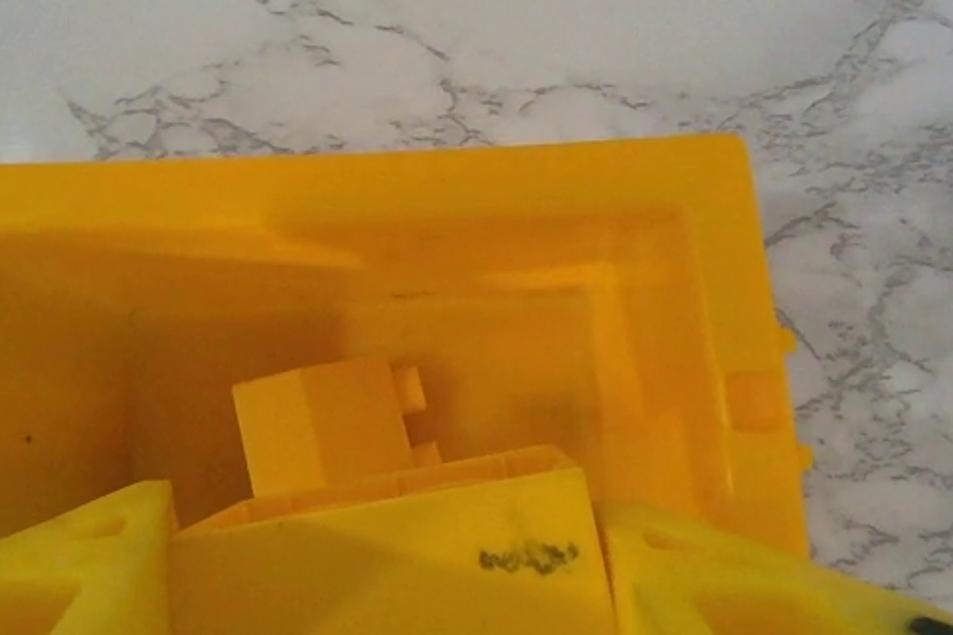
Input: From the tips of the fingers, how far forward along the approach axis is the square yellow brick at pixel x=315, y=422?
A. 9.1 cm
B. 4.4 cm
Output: B.
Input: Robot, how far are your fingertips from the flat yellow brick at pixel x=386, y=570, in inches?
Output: 0.5 in
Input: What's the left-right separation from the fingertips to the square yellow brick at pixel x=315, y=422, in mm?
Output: 14 mm to the left
